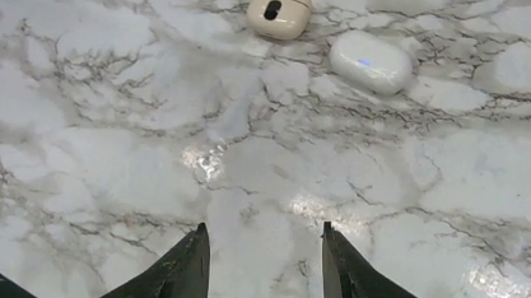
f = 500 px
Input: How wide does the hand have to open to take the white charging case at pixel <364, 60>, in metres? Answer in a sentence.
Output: A gripper closing on the white charging case at pixel <364, 60> needs an opening of about 0.038 metres.
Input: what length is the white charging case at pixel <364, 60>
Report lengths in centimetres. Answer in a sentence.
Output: End to end, the white charging case at pixel <364, 60> spans about 6.6 centimetres.
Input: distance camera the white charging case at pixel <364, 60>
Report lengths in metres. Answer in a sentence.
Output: From the viewpoint of this photo, the white charging case at pixel <364, 60> is 0.391 metres away.
